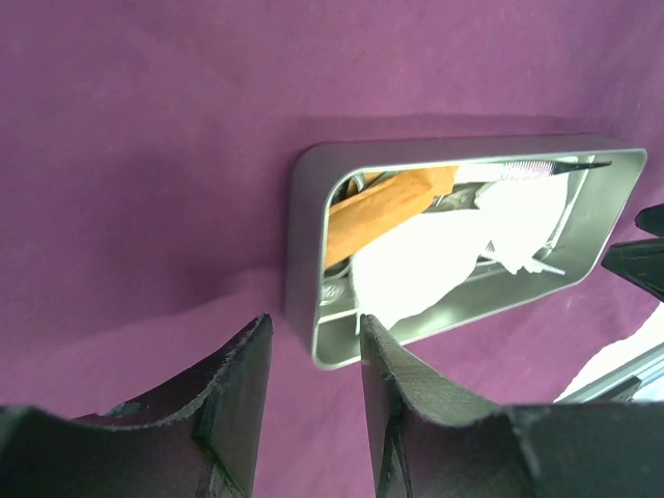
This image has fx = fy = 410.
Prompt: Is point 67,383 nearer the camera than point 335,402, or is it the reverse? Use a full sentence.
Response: From the camera's viewpoint, the closer of point 67,383 and point 335,402 is point 67,383.

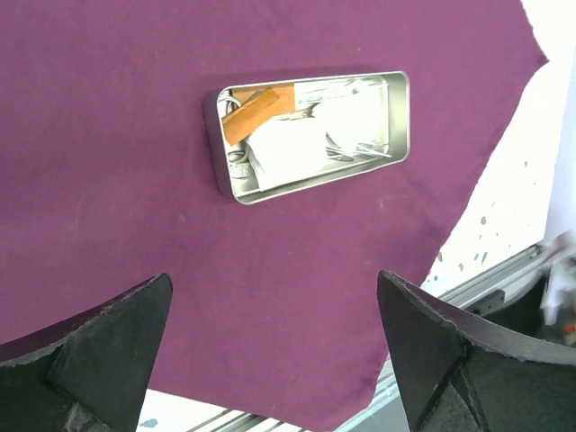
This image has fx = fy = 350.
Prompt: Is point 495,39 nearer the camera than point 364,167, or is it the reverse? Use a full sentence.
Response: From the camera's viewpoint, the closer of point 495,39 and point 364,167 is point 364,167.

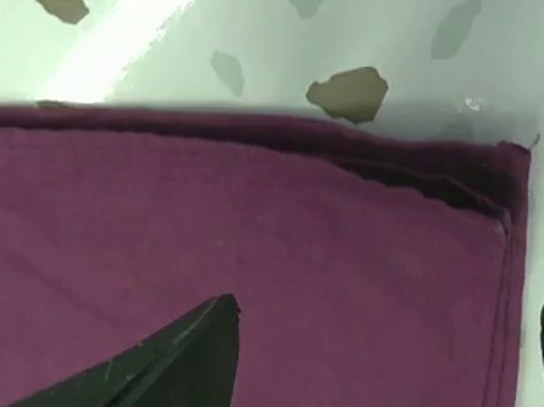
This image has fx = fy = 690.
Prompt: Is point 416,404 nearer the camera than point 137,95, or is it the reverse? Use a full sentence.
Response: From the camera's viewpoint, the closer of point 416,404 and point 137,95 is point 137,95.

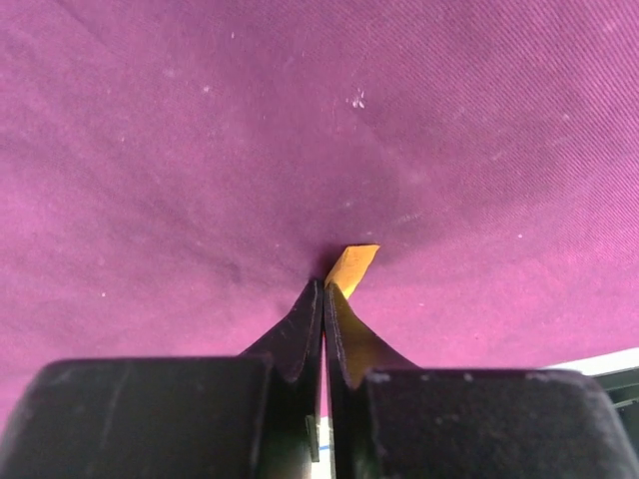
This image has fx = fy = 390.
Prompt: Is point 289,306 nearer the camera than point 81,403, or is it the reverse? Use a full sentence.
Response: From the camera's viewpoint, the closer of point 289,306 and point 81,403 is point 81,403.

